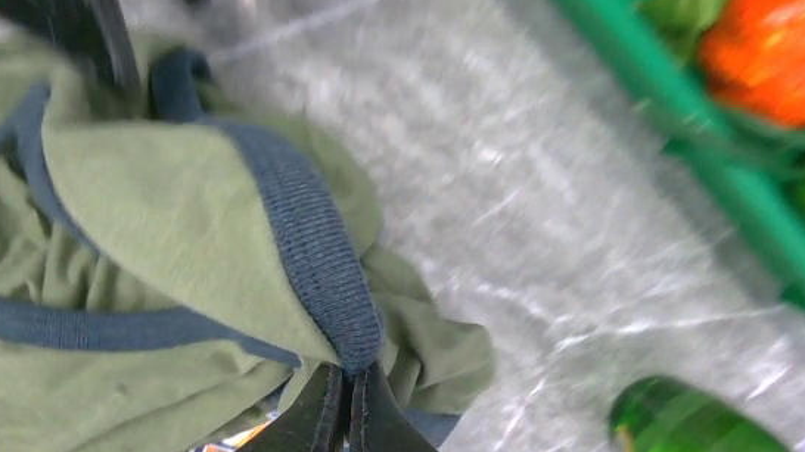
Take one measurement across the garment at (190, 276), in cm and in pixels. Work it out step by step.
Actual span ~ 16.8 cm
Endpoints: (190, 50), (190, 448)
Span in pixels = 448 - 50 = 398 px
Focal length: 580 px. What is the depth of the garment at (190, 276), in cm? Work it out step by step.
Depth = focal length * actual span / span in pixels = 580 * 16.8 / 398 = 24.5 cm
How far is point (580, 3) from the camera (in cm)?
23.9
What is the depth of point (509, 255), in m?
0.33
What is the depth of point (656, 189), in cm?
32.5
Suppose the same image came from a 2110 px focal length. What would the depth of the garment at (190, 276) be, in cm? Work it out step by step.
Depth = focal length * actual span / span in pixels = 2110 * 16.8 / 398 = 89.1 cm
